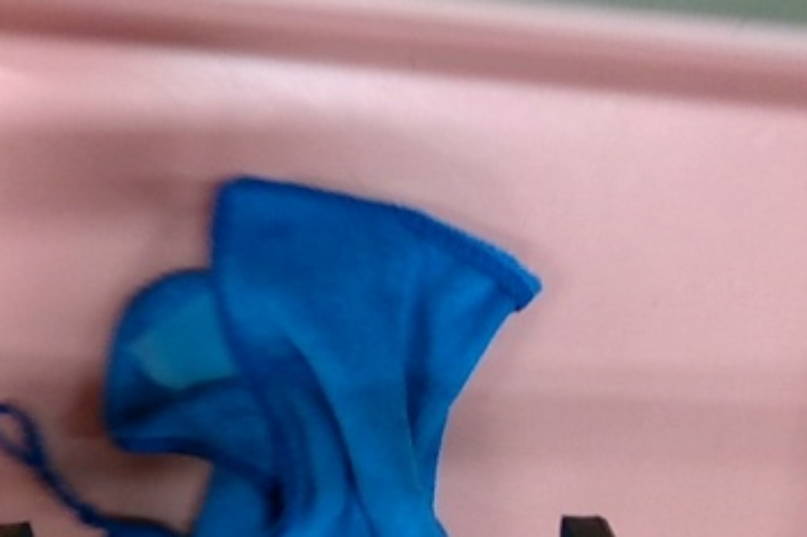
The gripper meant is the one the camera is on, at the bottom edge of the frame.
The approach depth from the fingertips to the pink bin at x=718, y=188 is about 4.6 inches.
Compared with the fingertips, the pink bin at x=718, y=188 sits off to the side by 4.9 inches right.
To aim directly at the pink bin at x=718, y=188, the end effector must shift, in its own camera frame, up.
